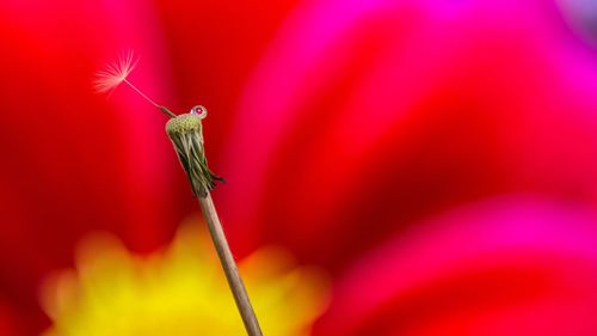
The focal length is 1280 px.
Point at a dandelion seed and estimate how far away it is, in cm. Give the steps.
Location: (118, 75)
Edges: (97, 72), (161, 107)
Apparent size = sqrt((161 - 97)^2 + (107 - 72)^2) = 73 px
Physical size ≈ 1.1 cm
Depth = focal length * physical size / apparent size = 1280 * 1.1 / 73 = 19.3 cm
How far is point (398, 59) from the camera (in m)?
0.195
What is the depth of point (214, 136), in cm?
20.2
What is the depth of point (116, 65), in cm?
19.3
